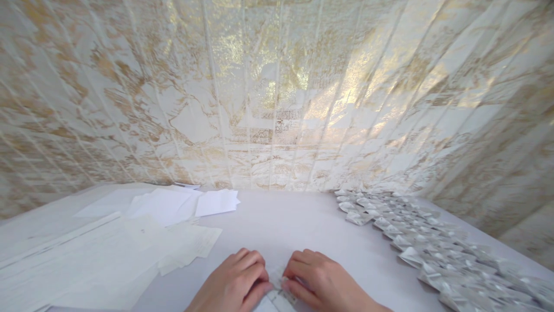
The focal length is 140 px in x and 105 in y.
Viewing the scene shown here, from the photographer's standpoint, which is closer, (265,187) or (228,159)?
(228,159)

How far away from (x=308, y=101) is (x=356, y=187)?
0.455 m

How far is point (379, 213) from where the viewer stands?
0.419 meters

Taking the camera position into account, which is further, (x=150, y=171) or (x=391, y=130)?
(x=150, y=171)

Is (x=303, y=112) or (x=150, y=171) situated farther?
(x=150, y=171)

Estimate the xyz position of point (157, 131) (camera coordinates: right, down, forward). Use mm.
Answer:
(-309, -91, 354)

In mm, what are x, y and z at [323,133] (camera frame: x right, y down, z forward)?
(123, -87, 358)

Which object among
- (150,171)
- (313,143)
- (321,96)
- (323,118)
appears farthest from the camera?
(150,171)

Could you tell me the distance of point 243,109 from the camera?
0.316m

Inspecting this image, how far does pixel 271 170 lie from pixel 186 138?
0.876ft

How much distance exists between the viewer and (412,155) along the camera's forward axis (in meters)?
0.443

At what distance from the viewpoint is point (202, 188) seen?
48.9 cm

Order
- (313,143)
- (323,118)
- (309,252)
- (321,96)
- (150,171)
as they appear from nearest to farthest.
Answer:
(309,252), (321,96), (323,118), (313,143), (150,171)

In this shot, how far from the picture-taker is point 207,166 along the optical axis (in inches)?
16.67

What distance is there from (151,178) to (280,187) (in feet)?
1.495

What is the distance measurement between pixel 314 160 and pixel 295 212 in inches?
8.51

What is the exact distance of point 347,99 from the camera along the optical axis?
30.9cm

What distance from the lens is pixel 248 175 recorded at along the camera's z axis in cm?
45.2

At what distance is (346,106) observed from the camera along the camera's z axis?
320 millimetres

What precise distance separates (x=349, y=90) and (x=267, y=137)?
22.7cm

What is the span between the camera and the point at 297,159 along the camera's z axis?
41.4cm

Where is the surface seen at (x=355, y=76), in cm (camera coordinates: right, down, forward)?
(16.0, -22.2, 27.8)

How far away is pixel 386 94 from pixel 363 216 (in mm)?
432
